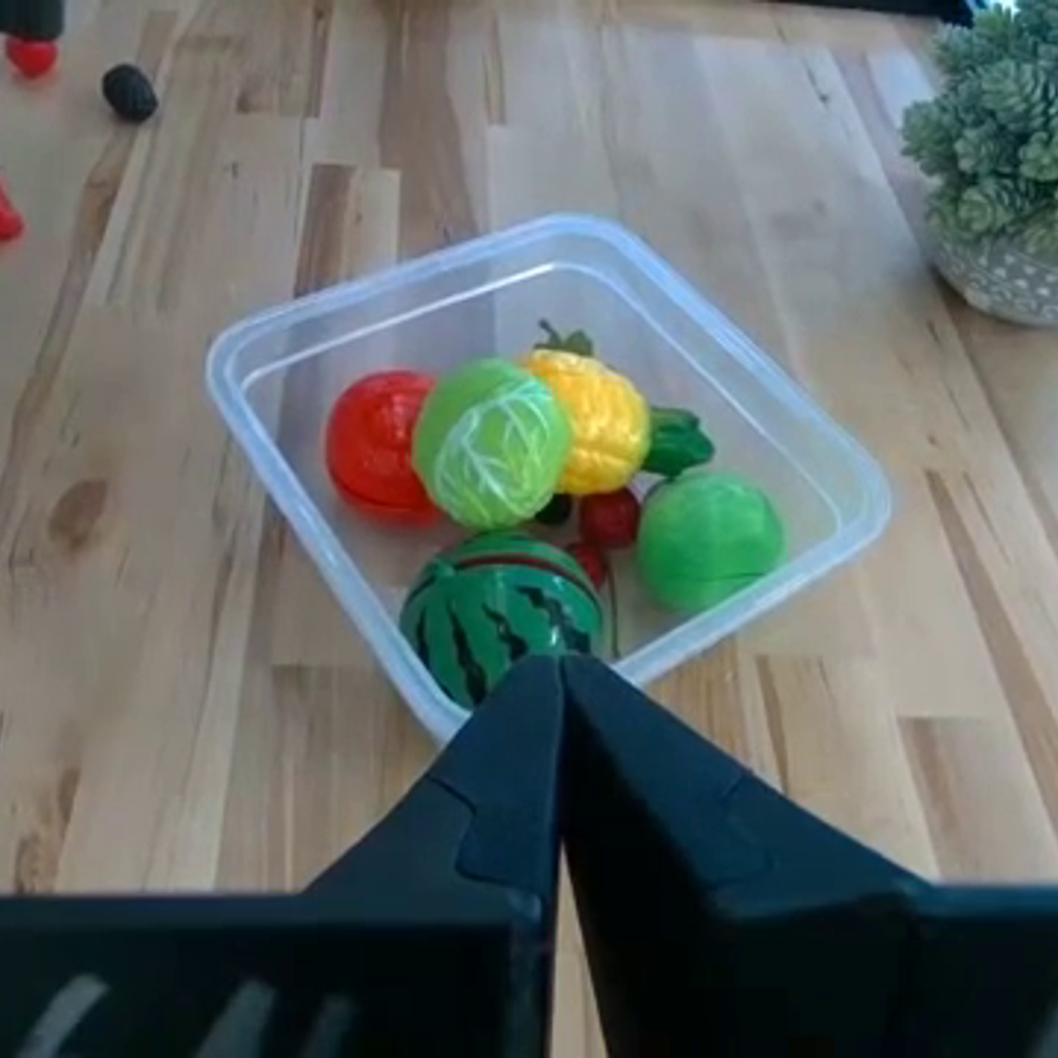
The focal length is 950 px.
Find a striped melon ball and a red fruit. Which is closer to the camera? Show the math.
Striped melon ball: pixel (495, 424), depth ≈ 28.4 cm
Red fruit: pixel (612, 509), depth ≈ 36.0 cm
Depths: 28.4 < 36.0
Closer: striped melon ball
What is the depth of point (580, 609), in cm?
28.3
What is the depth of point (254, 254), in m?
0.462
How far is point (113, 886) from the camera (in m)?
0.281
